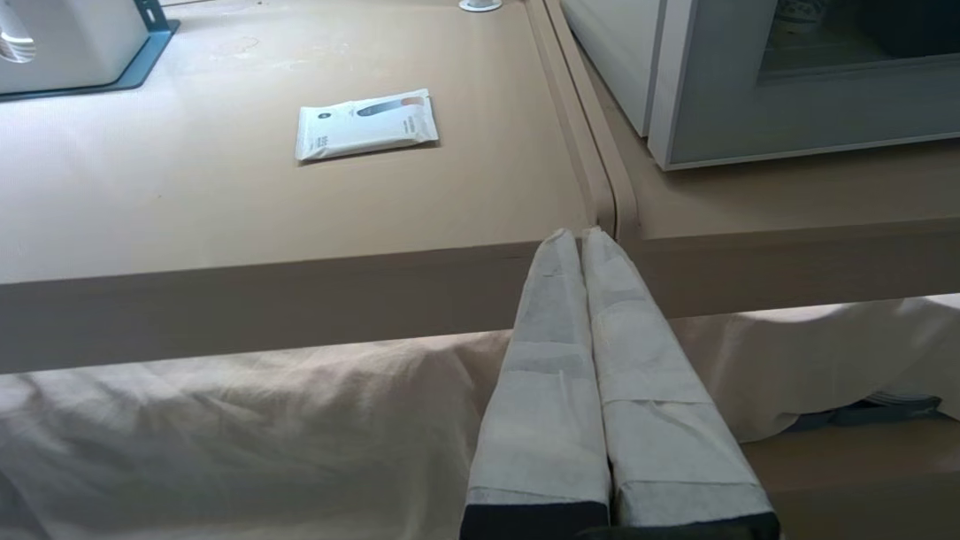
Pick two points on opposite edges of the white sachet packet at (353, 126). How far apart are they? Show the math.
Physical size ≈ 12.3 cm
Edge pixels: (298, 135), (432, 115)
Size in the image = sqrt((432 - 298)^2 + (135 - 115)^2) = 135 px
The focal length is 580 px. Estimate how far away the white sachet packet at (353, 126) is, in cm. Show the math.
Depth = focal length * physical size / size in the image = 580 * 12.3 / 135 = 52.8 cm
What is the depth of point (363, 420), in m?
0.727
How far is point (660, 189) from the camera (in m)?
0.466
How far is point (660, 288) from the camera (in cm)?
46.5
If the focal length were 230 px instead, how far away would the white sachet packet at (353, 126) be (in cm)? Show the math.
Depth = focal length * physical size / size in the image = 230 * 12.3 / 135 = 21.0 cm
